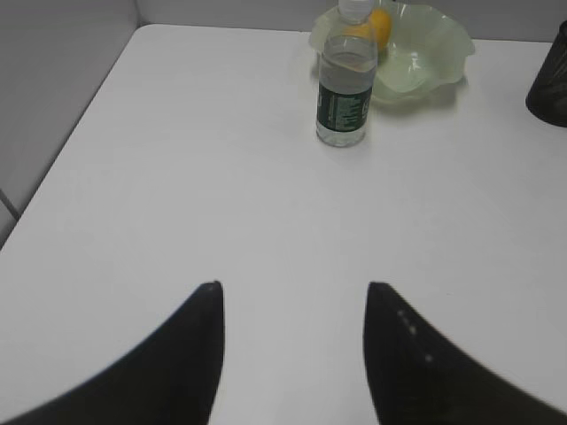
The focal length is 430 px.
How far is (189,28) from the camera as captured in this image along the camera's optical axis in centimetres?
69.2

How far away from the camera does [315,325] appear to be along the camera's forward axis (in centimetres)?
36.7

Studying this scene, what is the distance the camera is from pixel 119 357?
13.71 inches

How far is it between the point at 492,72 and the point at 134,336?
0.57 meters

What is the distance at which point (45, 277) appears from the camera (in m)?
0.40

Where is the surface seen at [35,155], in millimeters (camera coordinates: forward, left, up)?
(471, 265, 45)

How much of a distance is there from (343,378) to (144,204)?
0.26 m

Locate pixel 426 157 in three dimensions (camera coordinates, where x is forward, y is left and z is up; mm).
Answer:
(503, -164, 46)

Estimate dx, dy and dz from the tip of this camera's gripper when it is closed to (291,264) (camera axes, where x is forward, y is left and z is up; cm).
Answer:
(28.5, -0.5, -3.1)

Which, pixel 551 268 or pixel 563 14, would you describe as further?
pixel 563 14

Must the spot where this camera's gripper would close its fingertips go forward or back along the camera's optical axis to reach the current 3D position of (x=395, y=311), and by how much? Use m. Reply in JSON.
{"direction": "back", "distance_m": 0.022}

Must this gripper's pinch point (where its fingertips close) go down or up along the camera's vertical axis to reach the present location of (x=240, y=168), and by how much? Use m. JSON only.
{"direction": "up", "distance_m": 0.064}

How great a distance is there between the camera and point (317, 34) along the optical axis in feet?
1.95

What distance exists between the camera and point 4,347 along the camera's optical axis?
0.35 metres

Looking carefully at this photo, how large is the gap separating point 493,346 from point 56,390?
1.130 ft

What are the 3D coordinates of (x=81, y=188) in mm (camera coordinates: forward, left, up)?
(467, 215, 10)

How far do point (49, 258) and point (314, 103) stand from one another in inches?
13.86

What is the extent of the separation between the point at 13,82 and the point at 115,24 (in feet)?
0.78

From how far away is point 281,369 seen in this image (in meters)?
0.34

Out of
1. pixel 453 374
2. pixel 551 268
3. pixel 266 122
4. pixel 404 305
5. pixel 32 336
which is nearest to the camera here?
pixel 453 374

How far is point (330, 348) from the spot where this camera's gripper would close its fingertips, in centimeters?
25.3

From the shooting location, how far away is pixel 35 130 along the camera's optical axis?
469mm

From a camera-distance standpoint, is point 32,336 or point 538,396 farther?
point 32,336

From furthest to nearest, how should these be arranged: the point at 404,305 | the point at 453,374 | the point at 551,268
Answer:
the point at 551,268, the point at 404,305, the point at 453,374

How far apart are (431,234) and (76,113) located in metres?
0.44

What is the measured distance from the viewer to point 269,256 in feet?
1.35

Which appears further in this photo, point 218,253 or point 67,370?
point 218,253
